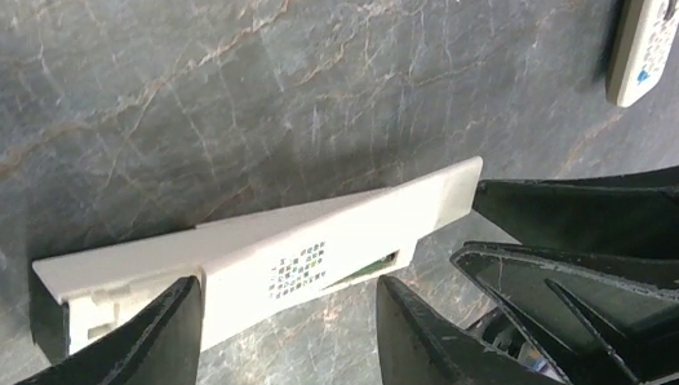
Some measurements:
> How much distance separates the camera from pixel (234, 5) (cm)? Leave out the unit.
15.8
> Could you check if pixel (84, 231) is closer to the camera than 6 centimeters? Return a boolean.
False
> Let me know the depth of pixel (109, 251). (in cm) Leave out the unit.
15.3
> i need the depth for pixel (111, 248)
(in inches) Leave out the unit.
6.1
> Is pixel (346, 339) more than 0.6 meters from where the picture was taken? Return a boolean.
False
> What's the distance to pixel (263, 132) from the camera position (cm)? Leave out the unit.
18.4
